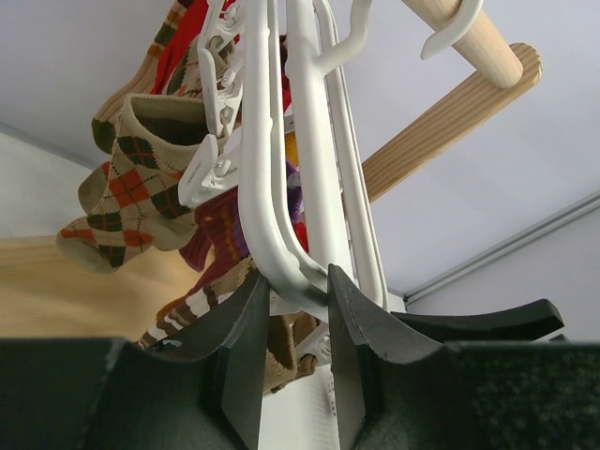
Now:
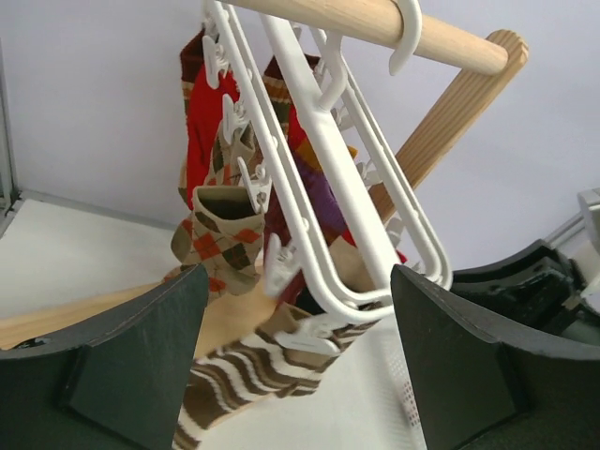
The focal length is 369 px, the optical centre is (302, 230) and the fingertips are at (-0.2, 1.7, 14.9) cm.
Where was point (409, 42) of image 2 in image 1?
[462, 24]
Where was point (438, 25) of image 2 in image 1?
[484, 17]
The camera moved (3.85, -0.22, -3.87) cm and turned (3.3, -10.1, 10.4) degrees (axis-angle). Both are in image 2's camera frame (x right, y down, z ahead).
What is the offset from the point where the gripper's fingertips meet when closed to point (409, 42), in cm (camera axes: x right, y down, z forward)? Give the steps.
Same point in image 1: (462, 24)
Lens distortion: small
Corrected for the turn = (462, 24) rotated by (-3.3, 10.1, -10.4) degrees = (497, 2)
Parallax in x = 497 - 409 = 88 px
Pixels from centre = 497 - 302 = 195 px
Depth = (focal length * move right - pixels from centre * move ahead) / parallax = (369 * 3.85 - 195 * (-3.87)) / 88 = (1420.65 - (-754.65)) / 88 = 2175.3 / 88 = 24.7 cm
Right of the camera ≈ 7.3 cm
Down from the camera ≈ -12.7 cm
From the fingertips = (right, down, depth) - fingertips = (7.3, -12.7, 24.7) - (-0.2, 1.7, 14.9) = (7.5, -14.4, 9.8) cm
Is that point where the fingertips would close? no
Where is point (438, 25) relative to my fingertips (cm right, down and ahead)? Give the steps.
Same point in image 1: (484, 17)
Lens distortion: small
Corrected for the turn = (484, 17) rotated by (-3.3, 10.1, -10.4) degrees = (520, -12)
Parallax in x = 520 - 438 = 82 px
Pixels from centre = 520 - 302 = 218 px
Depth = (focal length * move right - pixels from centre * move ahead) / parallax = (369 * 3.85 - 218 * (-3.87)) / 82 = (1420.65 - (-843.66)) / 82 = 2264.31 / 82 = 27.6 cm
Right of the camera ≈ 10.3 cm
Down from the camera ≈ -15.5 cm
From the fingertips = (right, down, depth) - fingertips = (10.3, -15.5, 27.6) - (-0.2, 1.7, 14.9) = (10.5, -17.2, 12.7) cm
Is that point where the fingertips would close? no
